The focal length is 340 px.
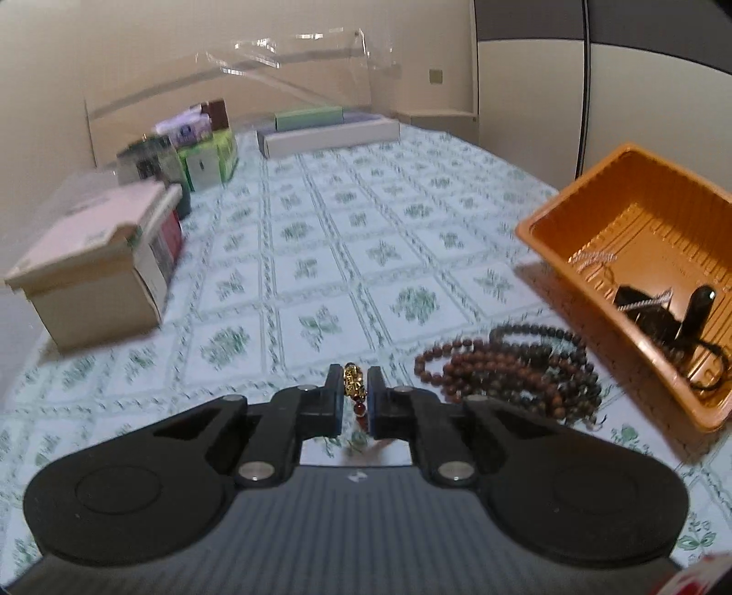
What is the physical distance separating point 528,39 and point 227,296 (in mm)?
1785

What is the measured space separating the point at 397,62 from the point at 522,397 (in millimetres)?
1968

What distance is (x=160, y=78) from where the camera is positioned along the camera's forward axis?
1.302m

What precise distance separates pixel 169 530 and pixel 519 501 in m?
0.059

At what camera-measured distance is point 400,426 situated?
93 mm

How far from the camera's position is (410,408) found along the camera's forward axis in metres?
0.093

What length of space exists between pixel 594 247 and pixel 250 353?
0.364 metres

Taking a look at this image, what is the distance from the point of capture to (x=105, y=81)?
1.201 m

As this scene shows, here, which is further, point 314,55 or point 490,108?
point 490,108

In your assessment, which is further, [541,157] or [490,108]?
[490,108]

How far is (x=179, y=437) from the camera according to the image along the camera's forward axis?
0.233 ft

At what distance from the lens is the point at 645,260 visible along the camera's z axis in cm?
25.7

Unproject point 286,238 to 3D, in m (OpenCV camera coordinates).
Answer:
(-0.089, -0.065, 0.424)

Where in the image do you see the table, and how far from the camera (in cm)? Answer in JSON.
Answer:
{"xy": [320, 256], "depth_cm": 38.1}

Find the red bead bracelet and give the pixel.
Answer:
(358,397)

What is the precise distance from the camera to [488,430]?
0.072 metres

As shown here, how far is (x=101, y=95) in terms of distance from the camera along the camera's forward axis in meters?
1.232

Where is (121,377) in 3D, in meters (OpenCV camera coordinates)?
(-0.211, 0.078, 0.244)

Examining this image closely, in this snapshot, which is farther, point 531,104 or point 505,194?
point 531,104
